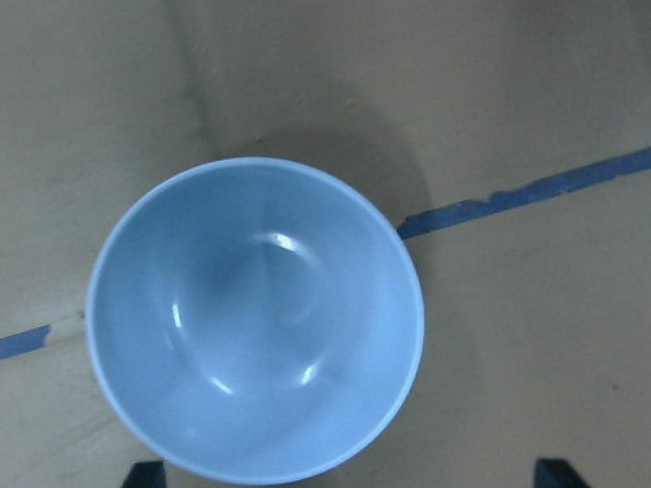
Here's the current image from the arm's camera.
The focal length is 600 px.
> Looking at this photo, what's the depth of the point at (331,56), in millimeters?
281 mm.
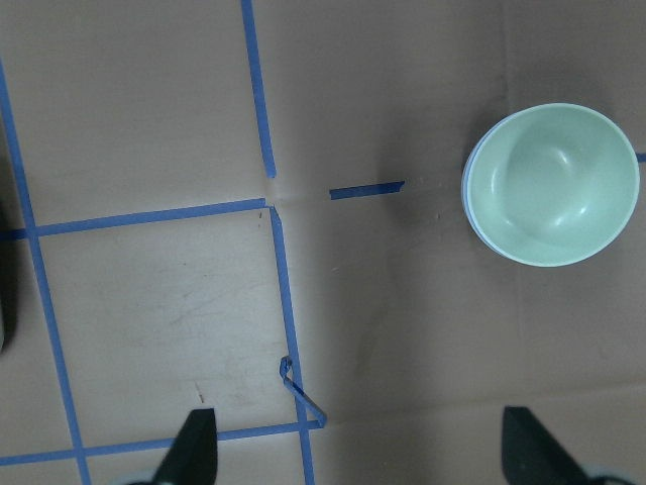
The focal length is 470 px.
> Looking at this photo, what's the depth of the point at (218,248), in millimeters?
465 mm.
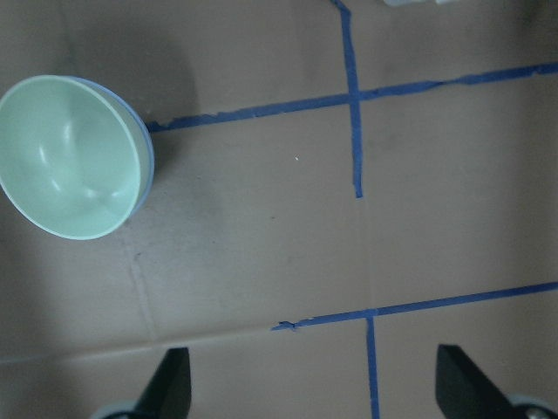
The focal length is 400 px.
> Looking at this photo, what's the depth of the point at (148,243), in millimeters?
423 mm.
